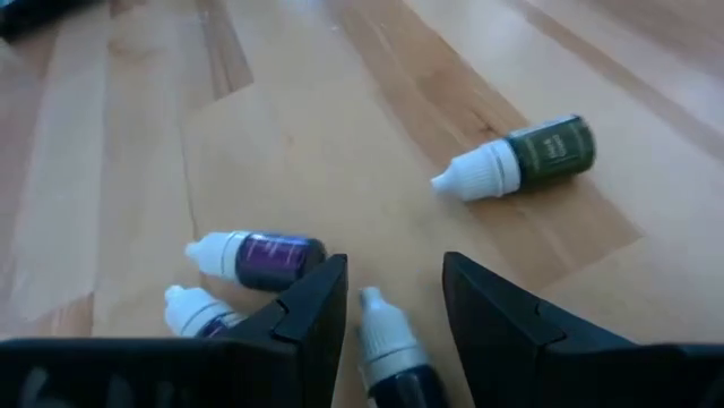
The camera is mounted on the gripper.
How far does the camera sit from the dark green dropper at (523, 160)?
Answer:
10.8 cm
Which sits in front relative to the camera, the small dropper bottle at (385, 351) or the surface at (417, 189)?
Answer:
the small dropper bottle at (385, 351)
Depth reading at the surface at (451, 217)?
Answer:
12.2 cm
I want to know how far the surface at (617, 135) is from the camera.
Answer:
12.3 cm
how far is the small dropper bottle at (385, 351) from the dark green dropper at (523, 160) in real life
Answer:
6.7 cm
Is the surface at (214, 291) farther from the camera than the surface at (437, 102)?
Answer:
nope
